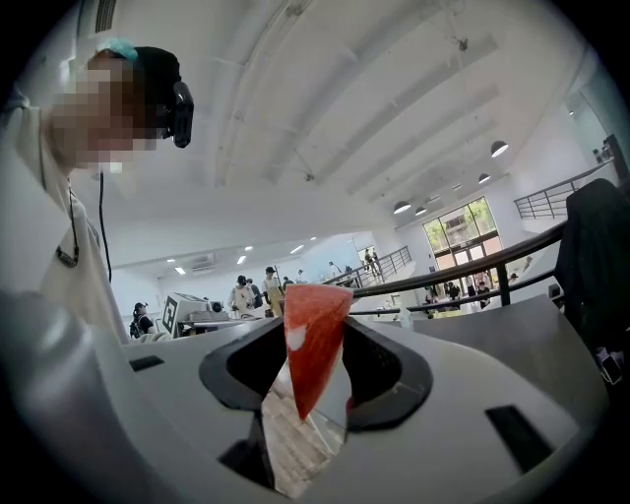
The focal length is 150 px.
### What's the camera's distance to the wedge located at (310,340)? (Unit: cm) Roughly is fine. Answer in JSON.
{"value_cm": 7}

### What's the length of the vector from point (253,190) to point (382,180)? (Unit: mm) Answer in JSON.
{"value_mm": 4013}

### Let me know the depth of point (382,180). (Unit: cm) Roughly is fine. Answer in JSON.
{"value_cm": 449}

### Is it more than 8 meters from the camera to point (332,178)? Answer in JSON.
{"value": false}

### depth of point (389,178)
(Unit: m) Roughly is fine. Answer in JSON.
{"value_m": 4.43}

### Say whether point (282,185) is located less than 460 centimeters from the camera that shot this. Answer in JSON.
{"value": true}

